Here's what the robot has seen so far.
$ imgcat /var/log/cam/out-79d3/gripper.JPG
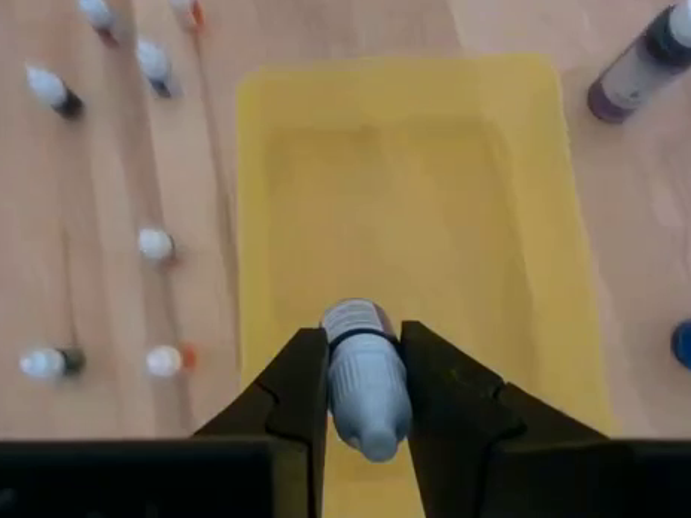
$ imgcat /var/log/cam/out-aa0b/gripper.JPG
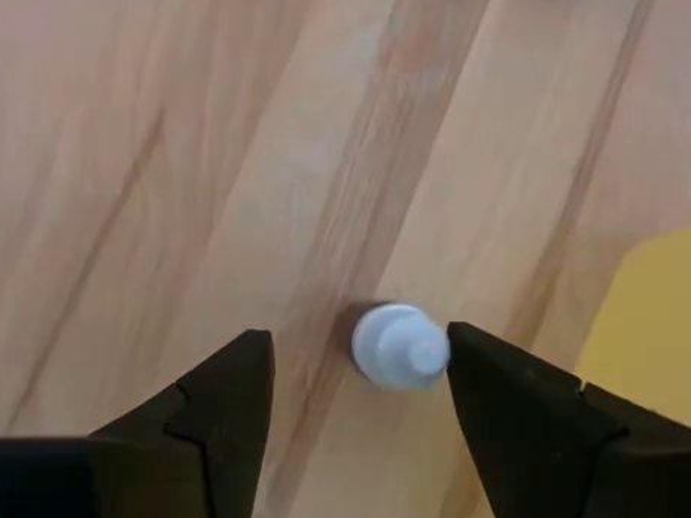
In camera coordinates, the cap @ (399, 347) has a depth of 0.087 meters.
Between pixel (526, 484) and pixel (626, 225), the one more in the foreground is pixel (526, 484).
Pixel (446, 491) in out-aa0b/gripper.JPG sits 0.125 meters from the camera.
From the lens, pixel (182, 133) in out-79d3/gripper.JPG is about 0.333 meters away.
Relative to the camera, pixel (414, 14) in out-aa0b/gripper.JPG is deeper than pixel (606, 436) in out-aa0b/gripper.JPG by 0.074 meters.
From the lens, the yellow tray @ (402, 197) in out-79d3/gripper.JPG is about 0.327 meters away.
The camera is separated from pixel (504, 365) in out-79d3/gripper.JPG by 0.310 meters.
